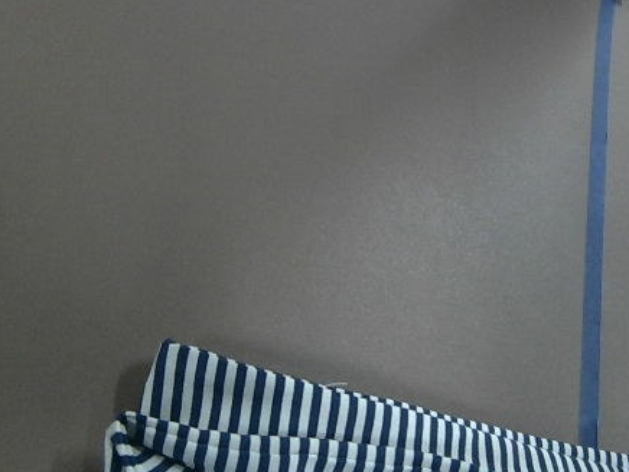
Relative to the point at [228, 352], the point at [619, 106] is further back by 4 in.
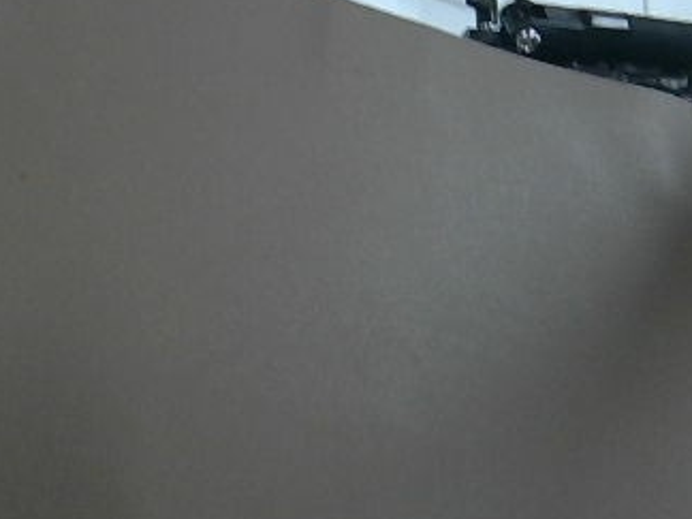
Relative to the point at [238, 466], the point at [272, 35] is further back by 3 in.
